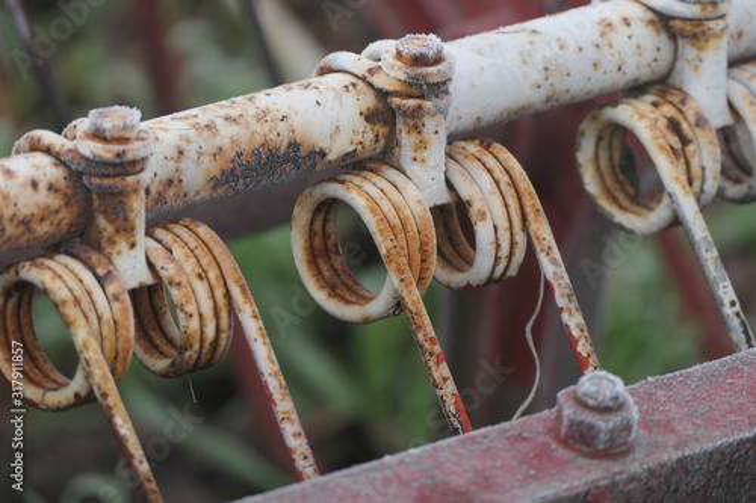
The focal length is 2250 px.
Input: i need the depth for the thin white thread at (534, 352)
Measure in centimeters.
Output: 108.0
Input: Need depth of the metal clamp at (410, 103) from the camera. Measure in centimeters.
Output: 105.6
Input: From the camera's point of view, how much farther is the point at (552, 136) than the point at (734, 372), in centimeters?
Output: 43.4
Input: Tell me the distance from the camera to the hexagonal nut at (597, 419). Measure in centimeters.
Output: 93.7
